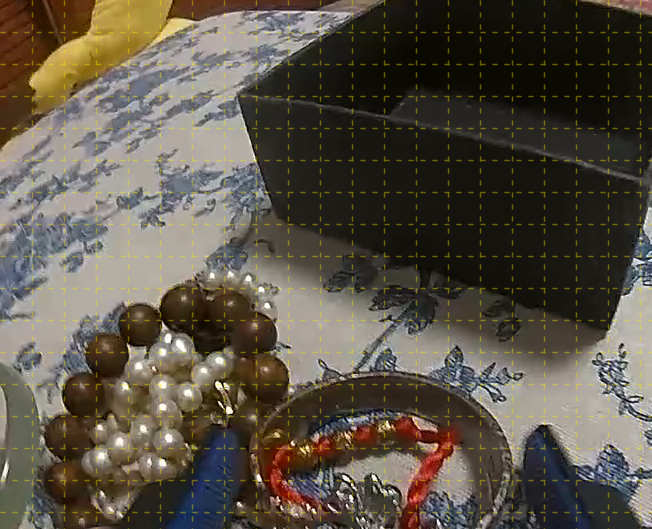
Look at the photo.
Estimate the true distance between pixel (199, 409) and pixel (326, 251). ~0.078 m
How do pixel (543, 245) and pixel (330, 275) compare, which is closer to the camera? pixel (543, 245)
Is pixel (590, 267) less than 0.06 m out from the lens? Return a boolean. false
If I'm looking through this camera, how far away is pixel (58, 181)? ~0.284 m
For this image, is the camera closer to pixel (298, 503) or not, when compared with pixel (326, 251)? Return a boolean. true
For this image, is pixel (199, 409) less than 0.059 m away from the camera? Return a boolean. false
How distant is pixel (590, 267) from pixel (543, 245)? ~0.014 m
